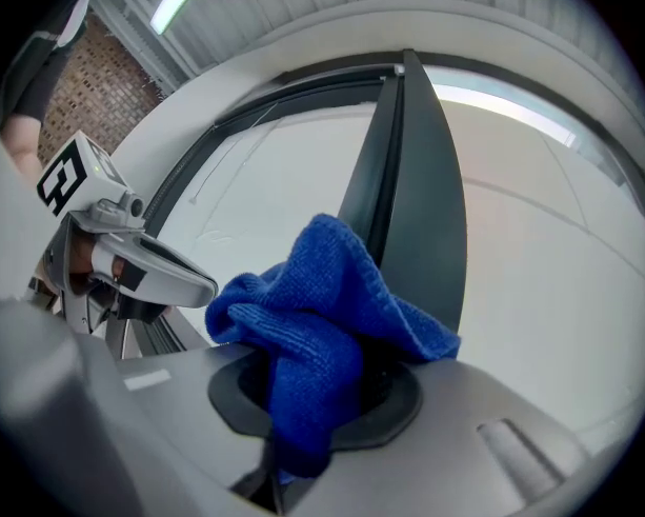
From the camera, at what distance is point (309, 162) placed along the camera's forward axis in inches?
12.45

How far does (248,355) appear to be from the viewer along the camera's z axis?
0.064m

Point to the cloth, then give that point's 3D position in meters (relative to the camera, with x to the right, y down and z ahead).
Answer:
(320, 326), at (-0.001, 0.032, 0.071)

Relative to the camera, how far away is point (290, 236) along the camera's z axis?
0.256 m

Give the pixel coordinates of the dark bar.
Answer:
(418, 189)

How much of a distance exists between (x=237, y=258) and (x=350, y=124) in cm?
42.2

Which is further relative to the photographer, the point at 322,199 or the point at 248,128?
the point at 248,128

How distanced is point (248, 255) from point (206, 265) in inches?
4.91

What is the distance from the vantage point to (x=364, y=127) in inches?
12.39

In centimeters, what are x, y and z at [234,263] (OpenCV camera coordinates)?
(-16.6, 1.0, 27.6)

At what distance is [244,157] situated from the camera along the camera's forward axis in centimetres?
43.6

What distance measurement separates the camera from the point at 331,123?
1.189 feet

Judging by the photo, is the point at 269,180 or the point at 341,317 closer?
the point at 341,317

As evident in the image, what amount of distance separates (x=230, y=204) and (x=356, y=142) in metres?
0.329

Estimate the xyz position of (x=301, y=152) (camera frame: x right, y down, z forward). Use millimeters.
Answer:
(-51, -260, 343)

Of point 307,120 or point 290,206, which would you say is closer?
point 290,206

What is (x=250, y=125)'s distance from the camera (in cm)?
53.5

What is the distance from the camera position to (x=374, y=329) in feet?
0.229

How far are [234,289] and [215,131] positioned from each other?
94.1 cm
